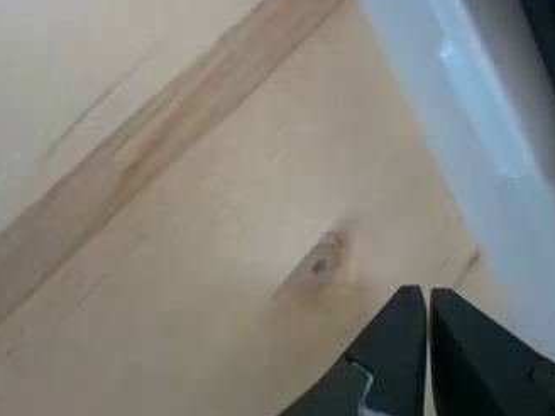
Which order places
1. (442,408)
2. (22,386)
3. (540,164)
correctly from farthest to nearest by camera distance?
(540,164) → (22,386) → (442,408)

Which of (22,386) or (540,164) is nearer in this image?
(22,386)

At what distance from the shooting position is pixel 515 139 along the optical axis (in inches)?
4.99

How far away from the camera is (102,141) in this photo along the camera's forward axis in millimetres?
114

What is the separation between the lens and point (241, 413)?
0.114 m

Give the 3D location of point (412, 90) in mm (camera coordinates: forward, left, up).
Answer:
(129, -32, 28)

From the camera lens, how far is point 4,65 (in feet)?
0.366

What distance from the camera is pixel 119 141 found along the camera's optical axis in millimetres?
114

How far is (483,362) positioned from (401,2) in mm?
90

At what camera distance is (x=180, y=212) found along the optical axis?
0.115m

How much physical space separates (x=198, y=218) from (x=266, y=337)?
0.028 m

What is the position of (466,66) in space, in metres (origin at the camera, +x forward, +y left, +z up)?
(0.125, -0.045, 0.034)

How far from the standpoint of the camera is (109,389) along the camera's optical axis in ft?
0.359

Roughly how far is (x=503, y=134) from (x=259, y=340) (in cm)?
7.4

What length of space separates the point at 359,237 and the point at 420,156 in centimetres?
2.5

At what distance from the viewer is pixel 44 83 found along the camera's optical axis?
0.113 meters

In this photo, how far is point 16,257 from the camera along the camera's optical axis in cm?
10.9

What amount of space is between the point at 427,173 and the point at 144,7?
0.071 metres

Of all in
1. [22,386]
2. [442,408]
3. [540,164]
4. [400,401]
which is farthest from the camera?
[540,164]

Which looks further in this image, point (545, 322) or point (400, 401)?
point (545, 322)

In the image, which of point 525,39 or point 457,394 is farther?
point 525,39

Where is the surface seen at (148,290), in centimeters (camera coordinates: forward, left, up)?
(11.3, 2.5, -1.6)

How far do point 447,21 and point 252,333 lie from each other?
0.084 meters
